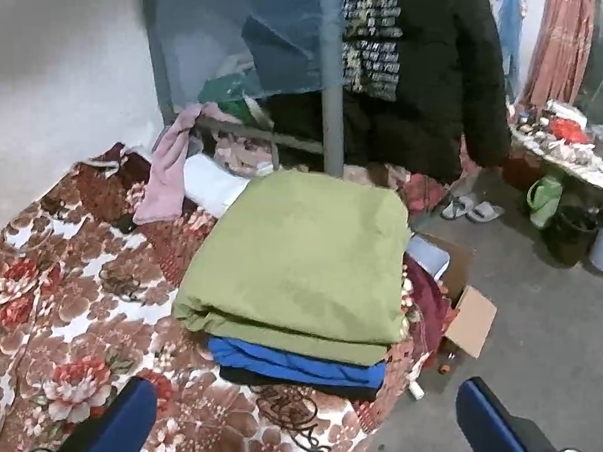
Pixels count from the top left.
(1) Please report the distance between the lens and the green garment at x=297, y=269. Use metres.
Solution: 0.52
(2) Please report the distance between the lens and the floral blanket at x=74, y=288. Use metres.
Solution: 0.86
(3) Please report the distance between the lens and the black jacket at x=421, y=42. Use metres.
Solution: 0.60
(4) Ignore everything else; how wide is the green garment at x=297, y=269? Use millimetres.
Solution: 311
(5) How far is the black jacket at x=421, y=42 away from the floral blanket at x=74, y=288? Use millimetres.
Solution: 1035
